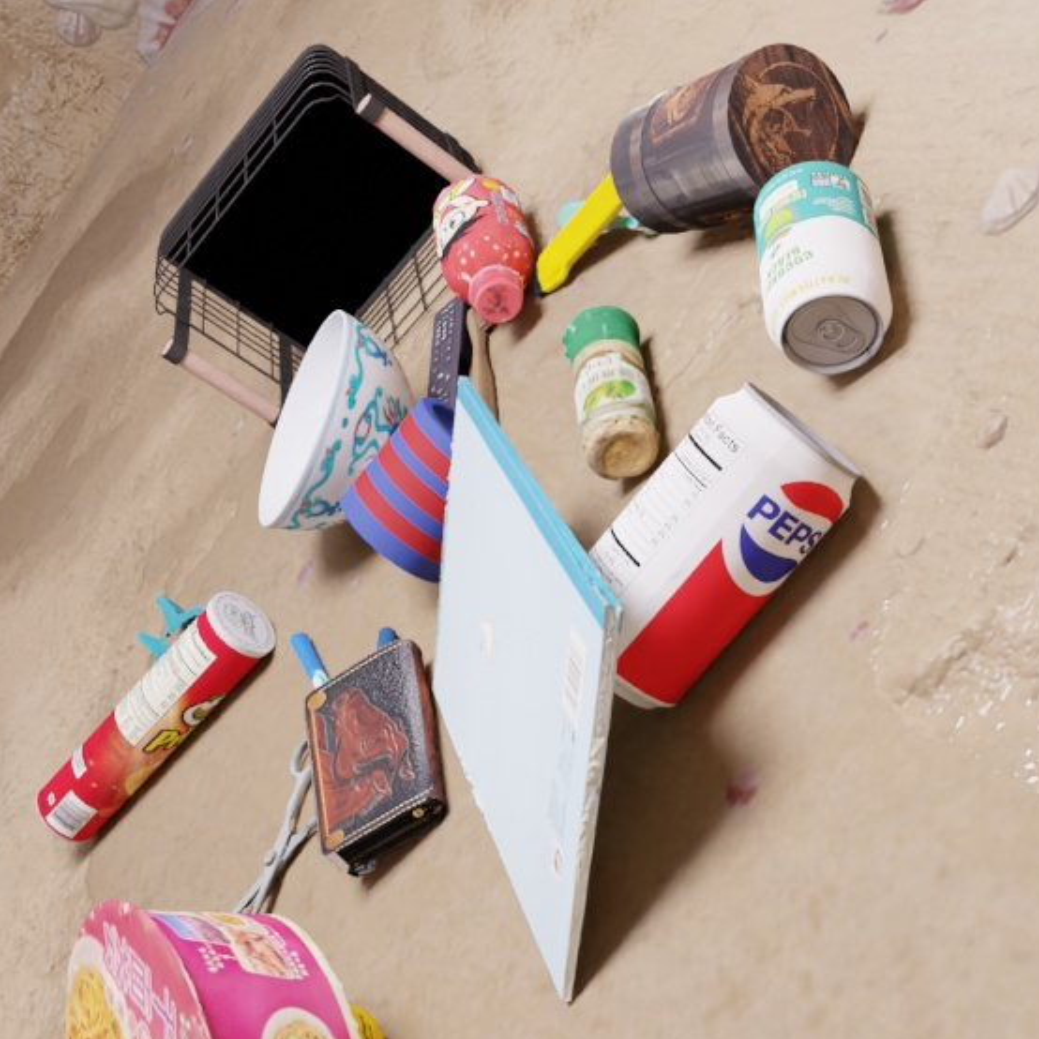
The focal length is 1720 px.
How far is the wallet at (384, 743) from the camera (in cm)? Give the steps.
Edge pixels: (412, 641), (353, 875)
Physical size parallel to the image plane: about 12.7 cm
Size in pixels = sqrt((412 - 353)^2 + (875 - 641)^2) = 241 px
Depth = focal length * physical size / size in pixels = 1720 * 12.7 / 241 = 90.6 cm
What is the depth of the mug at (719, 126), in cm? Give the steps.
Edge pixels: (618, 197), (843, 90)
Physical size parallel to the image plane: about 13.1 cm
Size in pixels = sqrt((843 - 618)^2 + (197 - 90)^2) = 249 px
Depth = focal length * physical size / size in pixels = 1720 * 13.1 / 249 = 90.5 cm
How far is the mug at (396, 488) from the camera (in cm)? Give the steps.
Edge pixels: (431, 395), (415, 577)
Physical size parallel to the image plane: about 10.5 cm
Size in pixels = sqrt((431 - 415)^2 + (577 - 395)^2) = 183 px
Depth = focal length * physical size / size in pixels = 1720 * 10.5 / 183 = 98.7 cm
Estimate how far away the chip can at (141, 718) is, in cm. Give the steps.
Edge pixels: (256, 606), (44, 825)
Physical size parallel to the image plane: about 20.7 cm
Size in pixels = sqrt((256 - 44)^2 + (825 - 606)^2) = 305 px
Depth = focal length * physical size / size in pixels = 1720 * 20.7 / 305 = 116.7 cm
